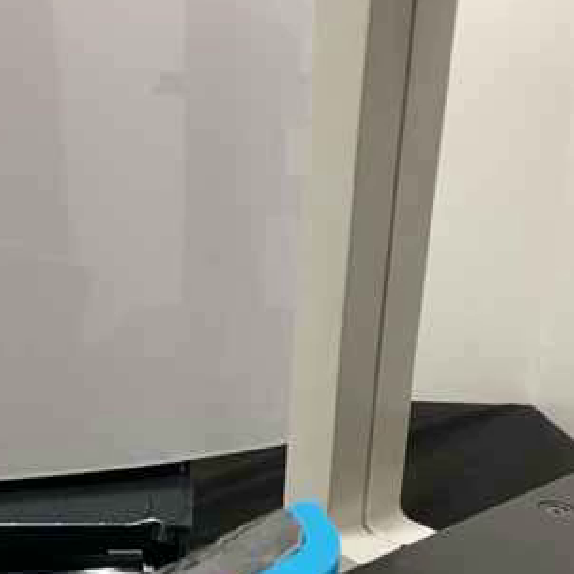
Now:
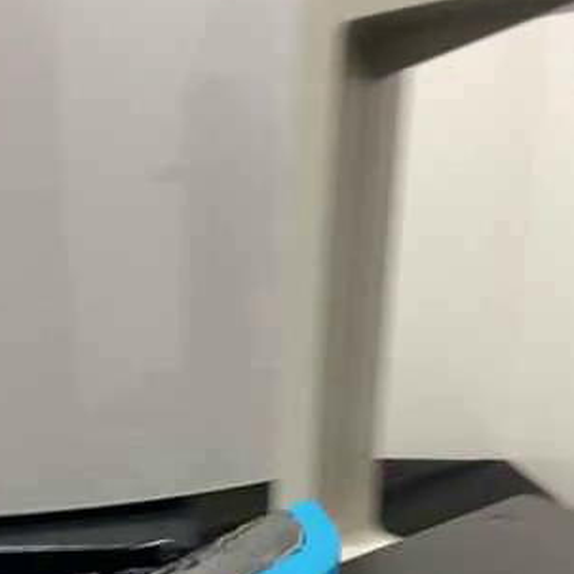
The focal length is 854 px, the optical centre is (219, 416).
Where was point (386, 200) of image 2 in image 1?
[428, 116]
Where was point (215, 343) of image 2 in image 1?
[219, 286]
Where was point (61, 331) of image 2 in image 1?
[38, 271]
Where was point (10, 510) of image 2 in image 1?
out of view
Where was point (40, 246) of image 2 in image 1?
[12, 168]
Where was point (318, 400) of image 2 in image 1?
[337, 361]
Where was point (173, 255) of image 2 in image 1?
[170, 181]
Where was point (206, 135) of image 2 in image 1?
[210, 34]
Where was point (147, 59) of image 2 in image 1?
out of view
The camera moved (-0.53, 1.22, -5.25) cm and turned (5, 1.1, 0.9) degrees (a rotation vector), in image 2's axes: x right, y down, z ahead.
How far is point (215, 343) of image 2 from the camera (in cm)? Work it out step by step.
In image 1: (219, 286)
Lens distortion: small
Without the rotation = (219, 286) rotated by (-5, -1.1, -0.9) degrees = (201, 362)
Shift in y = 362 − 343 = 19 px
Pixels from centre = 362 − 416 = -54 px
Depth = (focal length × move down − pixels from centre × move ahead) / shift = (854 × 1.22 − (-54) × (-5.25)) / 19 = (1041.88 − 283.5) / 19 = 758.38 / 19 = 39.9 cm
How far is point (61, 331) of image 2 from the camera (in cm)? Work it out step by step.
In image 1: (38, 271)
Lens distortion: small
Without the rotation = (38, 271) rotated by (-5, -1.1, -0.9) degrees = (21, 349)
Shift in x = 21 − 61 = -40 px
Pixels from centre = 21 − 219 = -198 px
Depth = (focal length × move right − pixels from centre × move ahead) / shift = (854 × (-0.53) − (-198) × (-5.25)) / (-40) = (-452.62 − 1039.5) / (-40) = -1492.12 / (-40) = 37.3 cm
